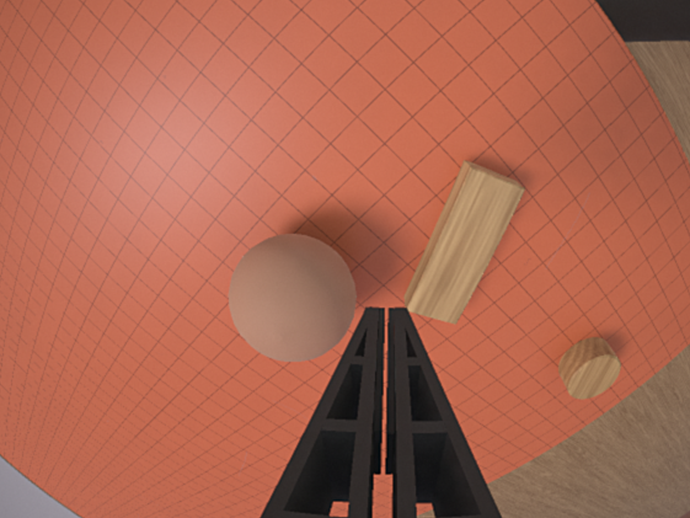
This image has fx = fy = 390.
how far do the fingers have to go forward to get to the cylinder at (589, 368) Approx. 10.0 cm.
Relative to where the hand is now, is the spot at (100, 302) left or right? Left.
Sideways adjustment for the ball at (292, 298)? Left by 4.1 cm.
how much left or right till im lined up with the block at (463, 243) Right by 4.0 cm.
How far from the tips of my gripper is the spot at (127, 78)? Approx. 20.4 cm.
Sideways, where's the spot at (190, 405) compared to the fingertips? Left by 16.8 cm.
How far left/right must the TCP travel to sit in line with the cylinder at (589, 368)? Right by 14.3 cm.
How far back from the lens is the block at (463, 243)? Approx. 20.3 cm.
